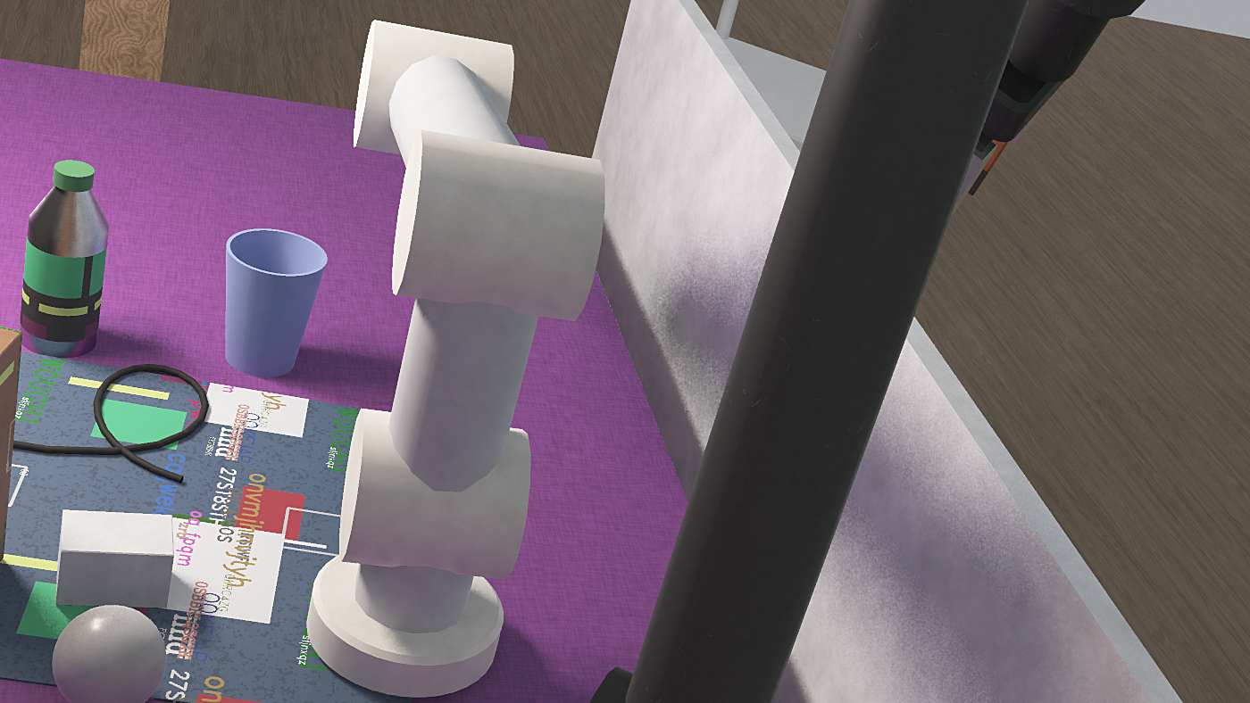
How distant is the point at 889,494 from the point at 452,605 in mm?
320

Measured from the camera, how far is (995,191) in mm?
4311

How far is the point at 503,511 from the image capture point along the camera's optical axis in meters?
1.088

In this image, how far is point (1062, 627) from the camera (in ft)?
3.246

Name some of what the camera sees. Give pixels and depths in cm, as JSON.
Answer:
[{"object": "cup", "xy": [269, 298], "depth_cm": 139.0}]

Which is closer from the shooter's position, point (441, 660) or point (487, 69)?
point (441, 660)

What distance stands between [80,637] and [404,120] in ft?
1.362

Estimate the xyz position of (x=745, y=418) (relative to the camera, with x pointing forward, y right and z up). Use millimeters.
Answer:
(756, 53, -30)

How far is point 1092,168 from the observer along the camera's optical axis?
4.660m

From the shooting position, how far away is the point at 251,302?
4.575 feet

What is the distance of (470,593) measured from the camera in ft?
3.891

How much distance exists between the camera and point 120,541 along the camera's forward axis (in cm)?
112.8

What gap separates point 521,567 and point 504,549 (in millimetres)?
197

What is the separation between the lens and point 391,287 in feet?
5.348

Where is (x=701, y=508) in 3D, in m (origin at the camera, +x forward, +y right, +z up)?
(0.785, 0.035, -0.072)

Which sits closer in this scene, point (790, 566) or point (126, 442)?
point (790, 566)

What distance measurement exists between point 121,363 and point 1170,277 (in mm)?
3176

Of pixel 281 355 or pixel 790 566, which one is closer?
pixel 790 566
